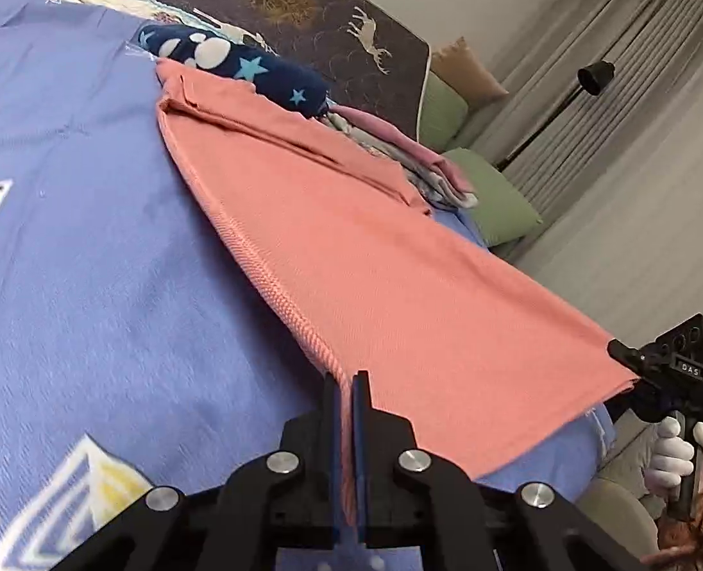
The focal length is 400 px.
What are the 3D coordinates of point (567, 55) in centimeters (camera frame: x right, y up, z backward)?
(103.2, 109.3, -143.6)

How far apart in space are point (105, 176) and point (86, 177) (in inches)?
0.50

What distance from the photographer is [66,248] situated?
0.16 metres

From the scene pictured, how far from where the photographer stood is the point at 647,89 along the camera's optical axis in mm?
1123

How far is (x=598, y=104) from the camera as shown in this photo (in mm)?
1306

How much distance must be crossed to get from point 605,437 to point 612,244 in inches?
42.90

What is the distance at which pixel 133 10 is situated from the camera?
24.67 inches

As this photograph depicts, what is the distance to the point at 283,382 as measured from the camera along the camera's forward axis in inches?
7.15

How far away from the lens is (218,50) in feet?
1.76

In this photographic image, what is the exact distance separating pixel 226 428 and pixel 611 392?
27.9 centimetres

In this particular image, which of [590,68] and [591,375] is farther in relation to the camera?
[590,68]

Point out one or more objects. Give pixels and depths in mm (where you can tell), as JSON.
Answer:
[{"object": "salmon-pink knit garment", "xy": [386, 278]}, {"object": "purple printed bedspread", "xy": [33, 285], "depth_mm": 134}, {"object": "dark navy star-patterned cloth", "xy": [251, 73]}]

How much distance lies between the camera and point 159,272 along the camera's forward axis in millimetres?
179

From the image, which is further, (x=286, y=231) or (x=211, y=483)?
(x=286, y=231)

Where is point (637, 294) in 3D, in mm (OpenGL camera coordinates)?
(1060, -35, -1185)

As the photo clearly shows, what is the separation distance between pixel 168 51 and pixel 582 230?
149.6cm

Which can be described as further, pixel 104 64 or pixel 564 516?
pixel 104 64

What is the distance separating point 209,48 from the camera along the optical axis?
533 millimetres
